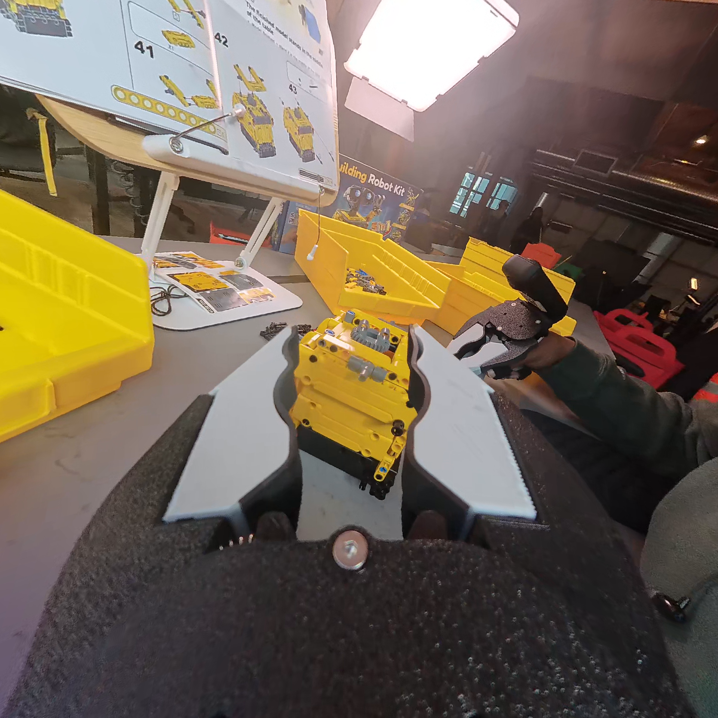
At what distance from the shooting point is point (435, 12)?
479mm

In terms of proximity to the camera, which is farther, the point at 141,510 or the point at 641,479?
the point at 641,479

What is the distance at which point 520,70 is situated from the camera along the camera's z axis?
334.9 centimetres

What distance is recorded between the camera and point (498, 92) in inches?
139.76

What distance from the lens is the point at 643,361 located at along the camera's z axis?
3.397 feet

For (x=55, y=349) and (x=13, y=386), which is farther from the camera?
(x=55, y=349)

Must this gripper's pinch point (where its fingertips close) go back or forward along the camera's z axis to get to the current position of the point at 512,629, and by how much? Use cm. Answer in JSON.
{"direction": "back", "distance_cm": 10.9}

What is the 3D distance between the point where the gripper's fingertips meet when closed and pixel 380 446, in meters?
0.094

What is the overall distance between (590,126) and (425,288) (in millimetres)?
5150

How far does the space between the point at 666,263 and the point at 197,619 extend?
718.5 cm

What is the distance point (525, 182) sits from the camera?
173.37 inches

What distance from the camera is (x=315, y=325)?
43.8 centimetres

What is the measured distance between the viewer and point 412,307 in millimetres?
517

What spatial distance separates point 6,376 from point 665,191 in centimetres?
668.1

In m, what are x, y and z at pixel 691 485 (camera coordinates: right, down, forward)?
(0.296, 0.112, 0.268)

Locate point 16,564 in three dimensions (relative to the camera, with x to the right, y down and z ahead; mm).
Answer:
(-153, 92, 135)

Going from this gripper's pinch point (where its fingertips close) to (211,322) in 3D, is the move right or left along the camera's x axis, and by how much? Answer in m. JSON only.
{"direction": "left", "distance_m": 0.168}

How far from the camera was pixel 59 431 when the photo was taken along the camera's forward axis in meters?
0.189

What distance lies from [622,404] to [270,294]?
0.495 meters

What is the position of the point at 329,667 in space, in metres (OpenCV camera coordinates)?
(-0.004, 0.041, 0.040)

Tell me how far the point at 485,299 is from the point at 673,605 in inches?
17.10

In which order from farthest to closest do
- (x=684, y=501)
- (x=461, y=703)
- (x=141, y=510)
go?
(x=684, y=501)
(x=141, y=510)
(x=461, y=703)

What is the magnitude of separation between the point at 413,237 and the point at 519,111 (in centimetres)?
412.2

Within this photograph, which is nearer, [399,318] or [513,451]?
[513,451]

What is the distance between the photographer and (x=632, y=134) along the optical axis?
3.822 m

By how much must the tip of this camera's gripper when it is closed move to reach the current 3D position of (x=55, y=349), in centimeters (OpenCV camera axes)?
(-23.6, 0.7, 8.1)

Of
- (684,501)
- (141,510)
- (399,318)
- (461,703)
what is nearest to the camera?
(461,703)
